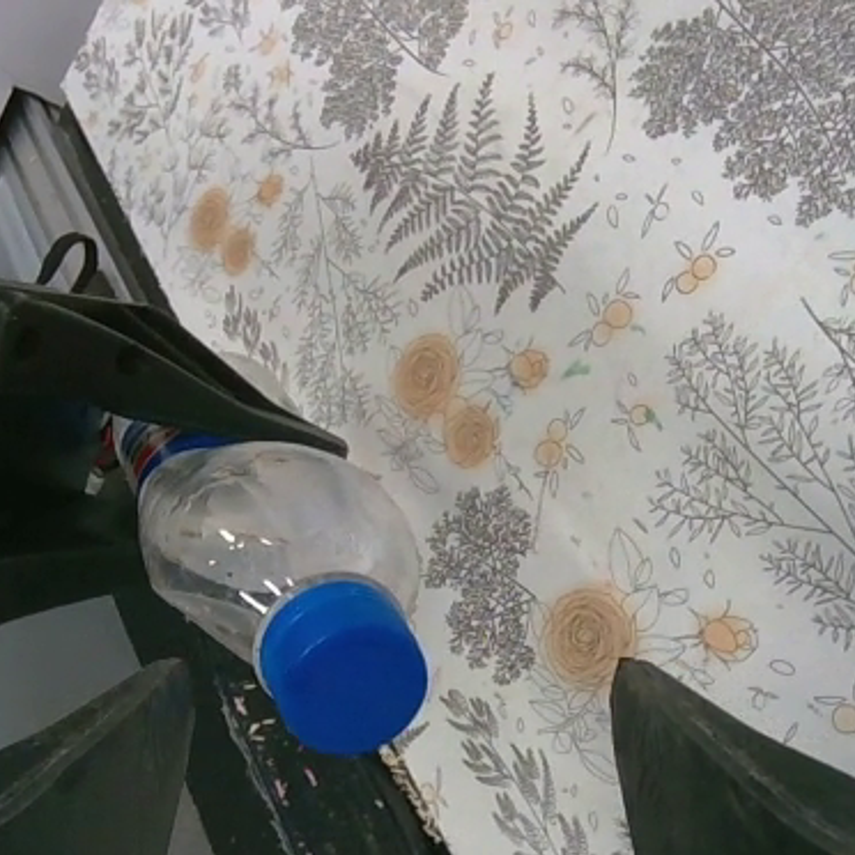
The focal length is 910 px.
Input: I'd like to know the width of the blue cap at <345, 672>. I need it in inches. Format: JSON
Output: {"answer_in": 1.2}
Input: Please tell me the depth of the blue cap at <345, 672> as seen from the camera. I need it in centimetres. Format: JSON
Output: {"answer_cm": 16.9}
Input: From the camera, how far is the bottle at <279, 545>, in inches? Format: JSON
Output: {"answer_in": 7.6}
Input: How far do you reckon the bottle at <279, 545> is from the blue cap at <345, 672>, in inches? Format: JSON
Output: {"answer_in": 1.4}
